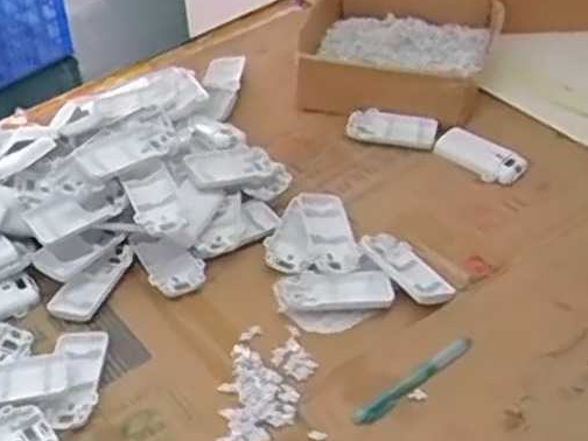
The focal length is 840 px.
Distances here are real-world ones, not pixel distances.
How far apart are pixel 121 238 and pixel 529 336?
0.37 metres

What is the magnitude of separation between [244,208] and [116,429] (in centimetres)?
25.9

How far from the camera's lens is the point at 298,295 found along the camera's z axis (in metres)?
0.75

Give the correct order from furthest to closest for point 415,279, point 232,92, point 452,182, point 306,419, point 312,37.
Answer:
point 312,37 > point 232,92 > point 452,182 > point 415,279 > point 306,419

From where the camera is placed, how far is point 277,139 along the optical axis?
943 mm

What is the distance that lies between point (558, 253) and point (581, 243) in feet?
0.07

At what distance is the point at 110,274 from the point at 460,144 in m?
0.38

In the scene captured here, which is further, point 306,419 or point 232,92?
point 232,92

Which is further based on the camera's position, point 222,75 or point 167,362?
point 222,75

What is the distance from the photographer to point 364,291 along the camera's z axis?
2.433 feet

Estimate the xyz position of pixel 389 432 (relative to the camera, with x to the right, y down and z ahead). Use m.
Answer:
(0.073, 0.162, 0.642)

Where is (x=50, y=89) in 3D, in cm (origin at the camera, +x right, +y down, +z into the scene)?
(-62.2, -33.5, 214.7)

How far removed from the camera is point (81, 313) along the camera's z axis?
0.72 meters

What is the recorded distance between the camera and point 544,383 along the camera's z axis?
0.68 m

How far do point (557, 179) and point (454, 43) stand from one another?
229mm

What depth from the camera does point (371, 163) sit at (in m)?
0.86

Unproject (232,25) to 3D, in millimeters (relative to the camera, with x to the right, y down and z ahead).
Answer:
(-83, -261, 1143)

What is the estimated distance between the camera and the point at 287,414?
2.158ft

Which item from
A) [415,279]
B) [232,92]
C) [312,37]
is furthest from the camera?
[312,37]

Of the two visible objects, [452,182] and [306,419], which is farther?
[452,182]

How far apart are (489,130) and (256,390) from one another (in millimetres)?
393

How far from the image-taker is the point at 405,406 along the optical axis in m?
0.66

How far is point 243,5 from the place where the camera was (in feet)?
5.07
